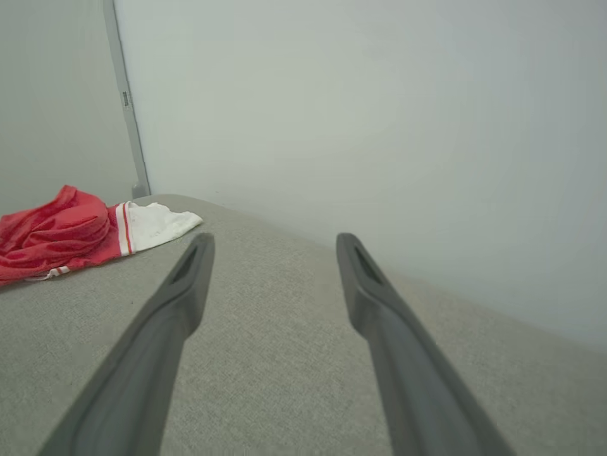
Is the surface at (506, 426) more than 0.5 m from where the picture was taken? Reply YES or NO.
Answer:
NO
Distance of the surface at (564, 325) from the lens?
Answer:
45.8 cm
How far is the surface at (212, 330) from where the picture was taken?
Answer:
28.2 cm
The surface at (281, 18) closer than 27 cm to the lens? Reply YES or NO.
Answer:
NO
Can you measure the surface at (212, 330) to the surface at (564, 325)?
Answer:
48.8 cm
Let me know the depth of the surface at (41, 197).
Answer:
71.8 cm
